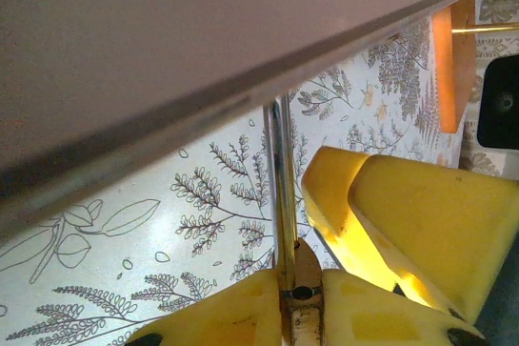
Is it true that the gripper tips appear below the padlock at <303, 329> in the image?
no
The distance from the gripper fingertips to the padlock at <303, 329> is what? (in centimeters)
1.1 centimetres
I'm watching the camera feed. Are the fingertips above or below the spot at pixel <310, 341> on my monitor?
above
